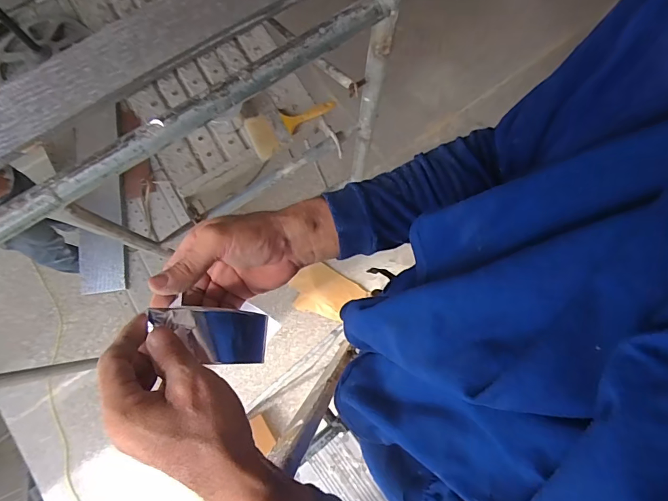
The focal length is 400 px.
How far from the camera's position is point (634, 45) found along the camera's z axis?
18.6cm

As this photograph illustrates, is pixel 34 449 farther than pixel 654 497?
Yes

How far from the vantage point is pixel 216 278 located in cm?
39.6

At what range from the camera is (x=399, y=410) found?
26.2 cm

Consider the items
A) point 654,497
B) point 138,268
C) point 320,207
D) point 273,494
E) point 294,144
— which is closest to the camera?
point 654,497

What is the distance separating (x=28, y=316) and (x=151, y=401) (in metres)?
2.368

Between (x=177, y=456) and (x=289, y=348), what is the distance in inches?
76.46

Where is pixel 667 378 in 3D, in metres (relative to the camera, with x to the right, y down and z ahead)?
(0.103, 0.039, 0.123)

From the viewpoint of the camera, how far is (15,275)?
2085mm

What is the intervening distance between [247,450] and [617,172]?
0.267 meters

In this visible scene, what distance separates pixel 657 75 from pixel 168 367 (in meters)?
0.327

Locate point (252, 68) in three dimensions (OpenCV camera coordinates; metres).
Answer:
(-0.116, -0.259, 0.569)

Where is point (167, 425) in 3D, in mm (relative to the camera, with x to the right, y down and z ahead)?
(-107, 112, 257)

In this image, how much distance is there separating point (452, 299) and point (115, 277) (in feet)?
5.573

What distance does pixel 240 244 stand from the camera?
1.100 ft

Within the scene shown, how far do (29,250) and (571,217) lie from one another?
1.960 meters

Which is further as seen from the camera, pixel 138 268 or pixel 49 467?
pixel 49 467

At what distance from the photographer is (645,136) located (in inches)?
6.42

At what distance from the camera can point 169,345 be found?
0.991 feet

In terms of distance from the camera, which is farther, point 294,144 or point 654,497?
point 294,144

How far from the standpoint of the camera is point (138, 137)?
551 mm

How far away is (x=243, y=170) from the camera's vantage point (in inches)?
38.54

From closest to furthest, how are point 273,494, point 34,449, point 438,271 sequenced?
1. point 273,494
2. point 438,271
3. point 34,449
